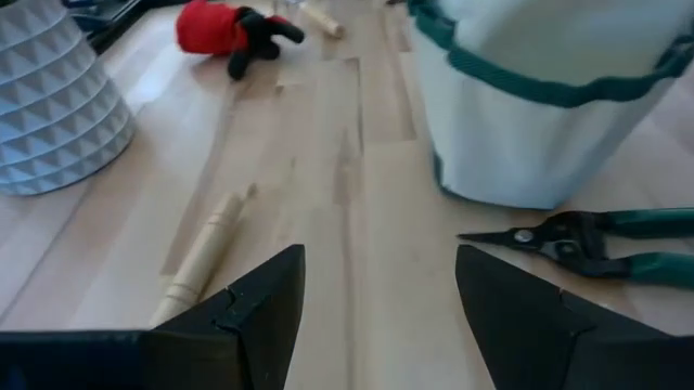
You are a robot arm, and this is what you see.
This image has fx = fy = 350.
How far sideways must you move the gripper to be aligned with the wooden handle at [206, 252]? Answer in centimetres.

Close to 9.6 cm left.

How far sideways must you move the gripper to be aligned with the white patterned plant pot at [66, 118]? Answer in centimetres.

Close to 22.8 cm left.

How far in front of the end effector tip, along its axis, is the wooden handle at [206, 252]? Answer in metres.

Around 0.088 m forward.

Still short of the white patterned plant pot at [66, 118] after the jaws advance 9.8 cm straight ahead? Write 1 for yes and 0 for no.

1

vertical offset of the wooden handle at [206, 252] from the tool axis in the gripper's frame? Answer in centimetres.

Shift 4.7 cm down.

